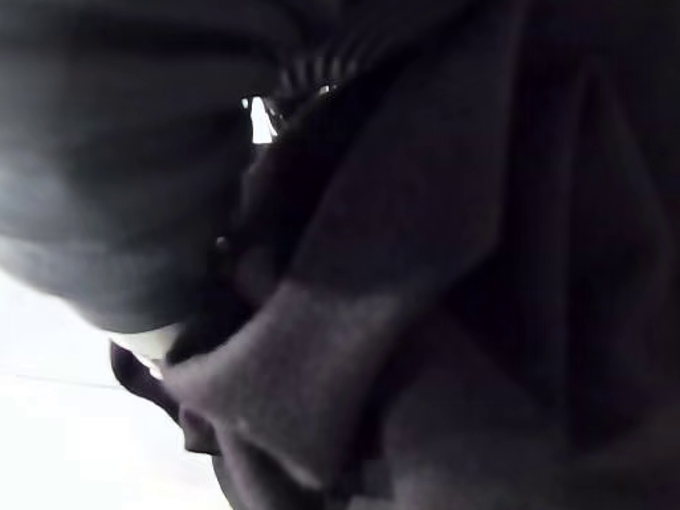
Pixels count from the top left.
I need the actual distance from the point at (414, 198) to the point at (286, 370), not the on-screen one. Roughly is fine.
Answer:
0.03 m
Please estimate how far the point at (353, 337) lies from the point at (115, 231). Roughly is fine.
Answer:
0.04 m
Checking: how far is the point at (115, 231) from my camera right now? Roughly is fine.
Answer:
0.06 m
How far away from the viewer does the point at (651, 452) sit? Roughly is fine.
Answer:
0.07 m
